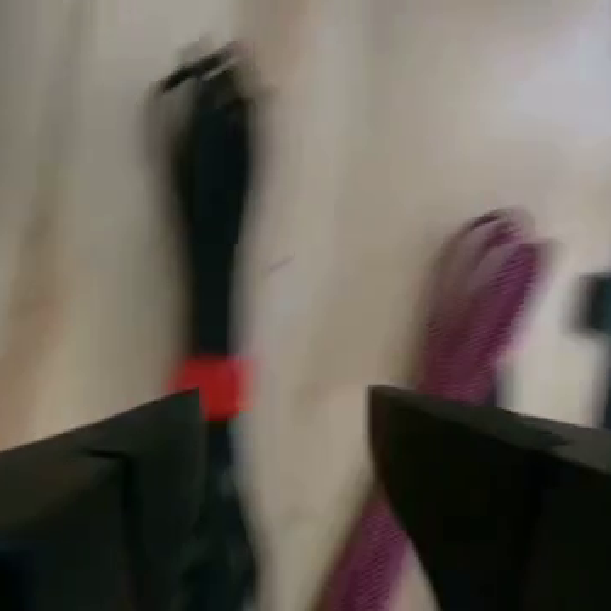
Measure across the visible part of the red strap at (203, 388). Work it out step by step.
True size ≈ 2.2 cm
Opposite edges: (172, 388), (245, 388)
Apparent size = 245 - 172 = 73 px
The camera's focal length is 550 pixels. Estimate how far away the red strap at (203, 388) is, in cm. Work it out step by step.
Depth = focal length · true size / apparent size = 550 · 2.2 / 73 = 16.6 cm
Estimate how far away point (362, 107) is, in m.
0.179
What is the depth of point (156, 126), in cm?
15.8
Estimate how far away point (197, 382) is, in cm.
16.4
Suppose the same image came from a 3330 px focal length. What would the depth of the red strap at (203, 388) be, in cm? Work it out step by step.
Depth = focal length · true size / apparent size = 3330 · 2.2 / 73 = 100.4 cm
